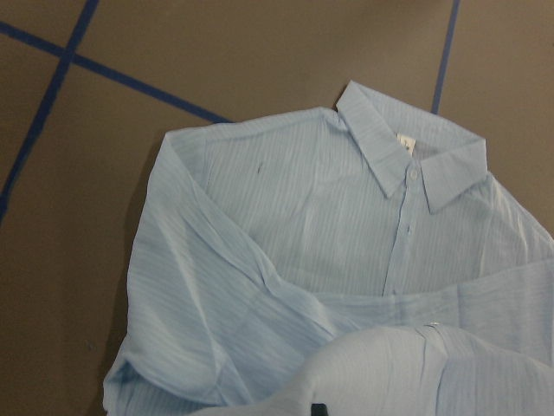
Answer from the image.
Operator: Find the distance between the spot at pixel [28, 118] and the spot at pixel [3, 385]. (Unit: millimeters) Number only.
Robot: 224
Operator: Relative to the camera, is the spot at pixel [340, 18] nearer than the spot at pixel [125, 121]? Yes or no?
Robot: No.
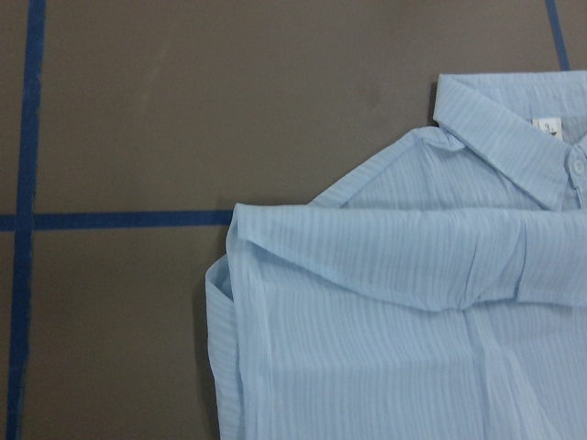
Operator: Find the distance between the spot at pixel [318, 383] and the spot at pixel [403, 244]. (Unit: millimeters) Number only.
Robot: 99
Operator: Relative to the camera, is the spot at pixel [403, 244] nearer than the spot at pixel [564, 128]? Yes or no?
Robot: Yes.
